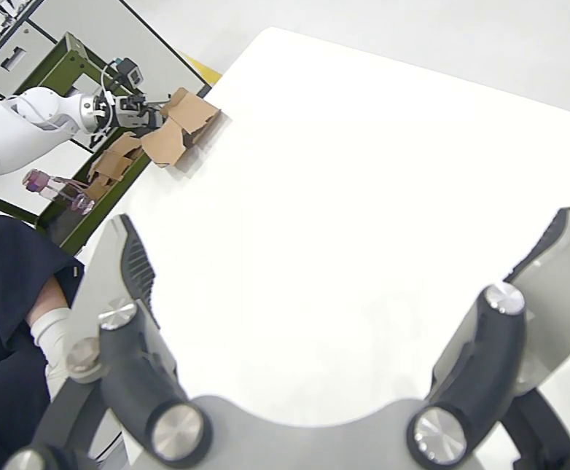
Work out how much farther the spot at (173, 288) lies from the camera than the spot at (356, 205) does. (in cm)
13.3 cm.
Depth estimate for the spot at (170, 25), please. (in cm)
279.4 cm.
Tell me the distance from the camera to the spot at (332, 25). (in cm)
161.6 cm.
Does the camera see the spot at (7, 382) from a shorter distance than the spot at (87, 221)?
Yes.
